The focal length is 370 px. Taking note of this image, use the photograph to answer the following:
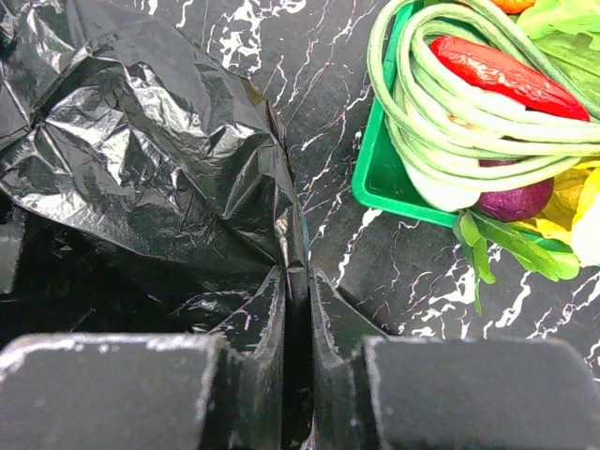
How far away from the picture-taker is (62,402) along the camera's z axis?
0.101 ft

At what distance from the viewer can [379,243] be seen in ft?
1.273

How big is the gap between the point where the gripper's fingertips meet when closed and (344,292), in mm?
254

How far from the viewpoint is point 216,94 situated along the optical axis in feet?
0.382

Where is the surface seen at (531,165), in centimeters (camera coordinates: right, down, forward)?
(18.1, -5.1, 29.0)

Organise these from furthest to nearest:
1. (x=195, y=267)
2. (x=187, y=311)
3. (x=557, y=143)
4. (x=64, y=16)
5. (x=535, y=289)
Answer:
(x=535, y=289) → (x=557, y=143) → (x=187, y=311) → (x=195, y=267) → (x=64, y=16)

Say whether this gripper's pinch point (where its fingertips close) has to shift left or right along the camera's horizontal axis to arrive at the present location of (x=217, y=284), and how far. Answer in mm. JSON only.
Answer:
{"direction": "left", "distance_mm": 36}

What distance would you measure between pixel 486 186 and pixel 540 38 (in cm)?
14.8

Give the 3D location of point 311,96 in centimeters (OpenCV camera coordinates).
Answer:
(0.8, -13.9, 38.2)

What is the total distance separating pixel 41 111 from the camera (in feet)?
0.372

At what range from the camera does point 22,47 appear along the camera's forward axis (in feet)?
0.354

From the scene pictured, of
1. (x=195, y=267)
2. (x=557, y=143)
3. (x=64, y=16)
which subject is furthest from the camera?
(x=557, y=143)

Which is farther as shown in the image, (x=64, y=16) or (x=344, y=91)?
(x=344, y=91)

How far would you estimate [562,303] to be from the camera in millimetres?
377

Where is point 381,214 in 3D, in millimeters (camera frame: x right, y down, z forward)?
(81, -15, 386)

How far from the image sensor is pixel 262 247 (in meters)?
0.146

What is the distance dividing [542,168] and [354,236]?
178mm

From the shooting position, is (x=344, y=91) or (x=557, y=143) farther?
(x=344, y=91)

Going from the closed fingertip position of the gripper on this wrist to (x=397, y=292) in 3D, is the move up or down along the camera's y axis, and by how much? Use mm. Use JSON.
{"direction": "down", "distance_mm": 49}

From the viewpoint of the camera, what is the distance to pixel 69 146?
0.118m

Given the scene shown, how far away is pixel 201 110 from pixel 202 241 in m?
0.050

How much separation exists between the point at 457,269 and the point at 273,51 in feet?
0.980

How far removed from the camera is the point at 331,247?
1.288 ft

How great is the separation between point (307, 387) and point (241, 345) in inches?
2.00

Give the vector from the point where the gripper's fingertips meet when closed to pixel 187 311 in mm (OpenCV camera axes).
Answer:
(-53, 19, 23)

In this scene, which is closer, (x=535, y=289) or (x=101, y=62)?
(x=101, y=62)

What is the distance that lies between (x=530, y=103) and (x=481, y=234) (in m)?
0.118
